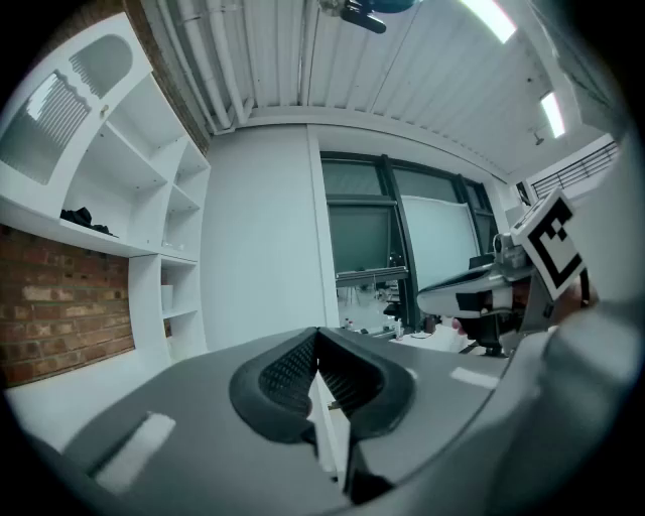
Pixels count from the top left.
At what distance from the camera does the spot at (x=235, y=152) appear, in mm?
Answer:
I'd say 1183 millimetres.
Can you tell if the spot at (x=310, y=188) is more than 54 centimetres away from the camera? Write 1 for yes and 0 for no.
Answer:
1
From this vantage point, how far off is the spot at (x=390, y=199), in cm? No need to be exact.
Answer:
171 centimetres from the camera.
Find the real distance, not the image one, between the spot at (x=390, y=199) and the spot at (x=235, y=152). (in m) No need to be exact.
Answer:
About 1.78 metres.
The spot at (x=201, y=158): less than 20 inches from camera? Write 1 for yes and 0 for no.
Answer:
0
